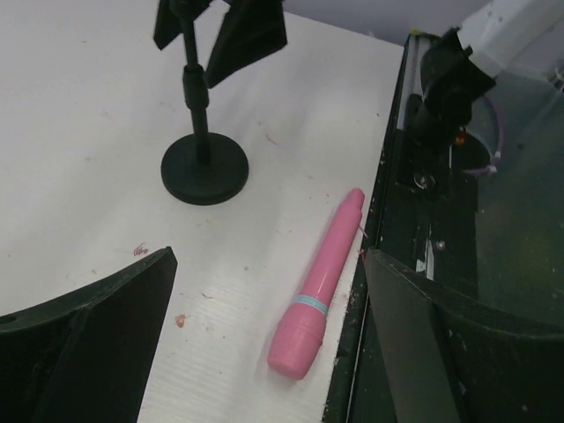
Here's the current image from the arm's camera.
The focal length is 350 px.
Q1. How distant is the surface at 496,191 from the surface at 119,17 in centimeters?
A1. 68.3 cm

Q2. Looking at this photo, what's the depth of the surface at 234,315 in centimeters?
A2. 35.2 cm

Q3. Depth of the surface at 496,191 from the viewer in centimeters?
A3. 48.7 cm

Q4. Length of the straight line joining the surface at 72,26 and the surface at 110,211 in centimeters?
A4. 39.0 cm

